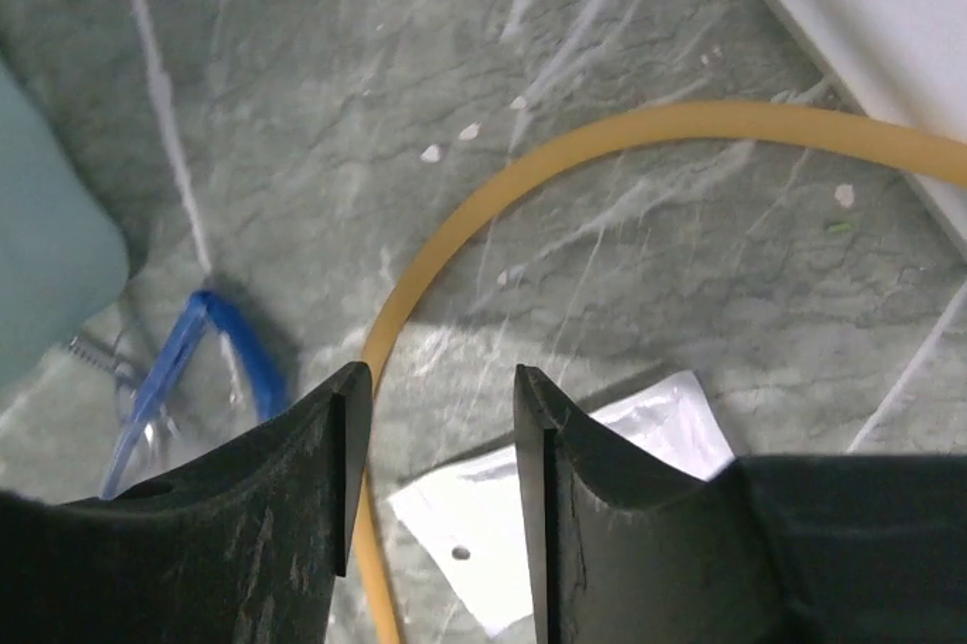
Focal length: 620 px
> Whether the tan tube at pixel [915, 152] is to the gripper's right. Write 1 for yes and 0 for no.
1
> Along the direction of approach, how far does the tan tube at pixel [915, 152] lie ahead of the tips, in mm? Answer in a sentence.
The forward offset of the tan tube at pixel [915, 152] from the gripper's fingertips along the tool axis is 13 mm.
